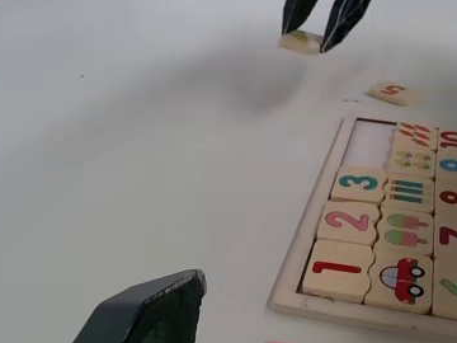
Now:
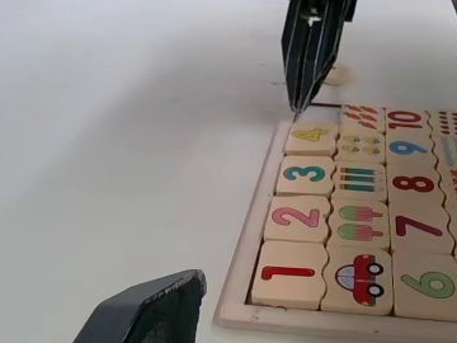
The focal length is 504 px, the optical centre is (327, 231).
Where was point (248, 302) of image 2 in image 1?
[299, 291]
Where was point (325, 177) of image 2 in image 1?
[377, 186]
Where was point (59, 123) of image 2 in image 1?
[147, 123]
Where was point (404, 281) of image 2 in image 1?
[443, 285]
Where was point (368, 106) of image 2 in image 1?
[422, 125]
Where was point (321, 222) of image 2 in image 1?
[370, 227]
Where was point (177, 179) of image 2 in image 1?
[244, 178]
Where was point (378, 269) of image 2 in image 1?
[420, 272]
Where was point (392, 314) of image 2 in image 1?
[430, 313]
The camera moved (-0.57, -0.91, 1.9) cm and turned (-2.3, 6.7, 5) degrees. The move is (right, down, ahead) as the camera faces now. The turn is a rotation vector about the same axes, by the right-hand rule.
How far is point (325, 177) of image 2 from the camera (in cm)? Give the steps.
Match in image 1: (377, 186)
Lens distortion: small
Corrected for the turn = (377, 186) rotated by (2.3, -6.7, -5) degrees = (313, 164)
Parallax in y = 164 - 177 = -13 px
Pixels from centre = 164 - 231 = -67 px
Depth = (focal length · move down - pixels from centre · move ahead) / parallax = (504 · (-0.91) - (-67) · 1.9) / (-13) = (-458.64 - (-127.3)) / (-13) = -331.34 / (-13) = 25.5 cm
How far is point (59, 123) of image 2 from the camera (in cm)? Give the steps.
Match in image 1: (147, 123)
Lens distortion: small
Corrected for the turn = (147, 123) rotated by (2.3, -6.7, -5) degrees = (65, 115)
Parallax in y = 115 - 123 = -8 px, too small to triangulate
Depth ≈ 29.6 cm
